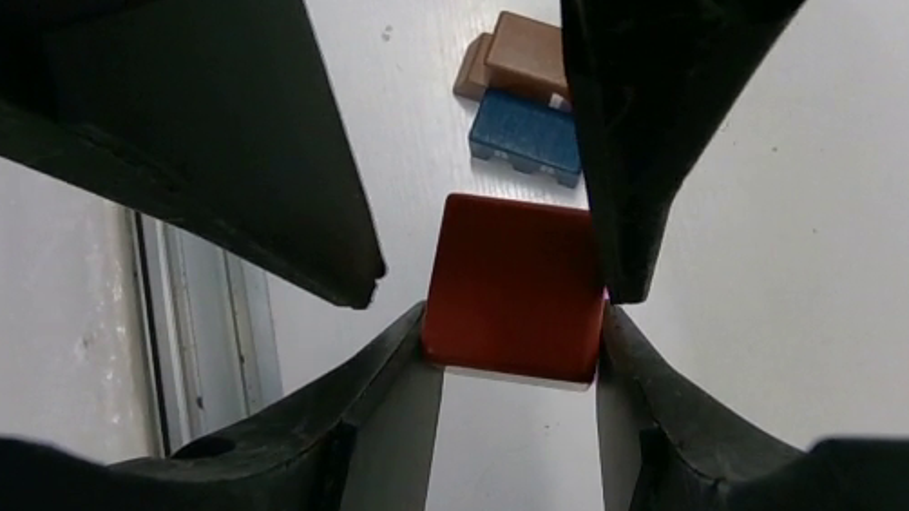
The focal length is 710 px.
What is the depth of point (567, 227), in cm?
12.4
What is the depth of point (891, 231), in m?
0.385
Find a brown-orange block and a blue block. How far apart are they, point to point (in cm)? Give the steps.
Brown-orange block: at (516, 283), depth ≈ 12.1 cm
Blue block: at (516, 129), depth ≈ 35.6 cm
Difference across the image ≈ 5.8 cm
Depth difference = 35.6 - 12.1 = 23.5 cm
Straight-line distance = sqrt(difference across the image^2 + depth difference^2) = sqrt(5.8^2 + 23.5^2) = 24.2 cm
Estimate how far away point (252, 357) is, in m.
0.360
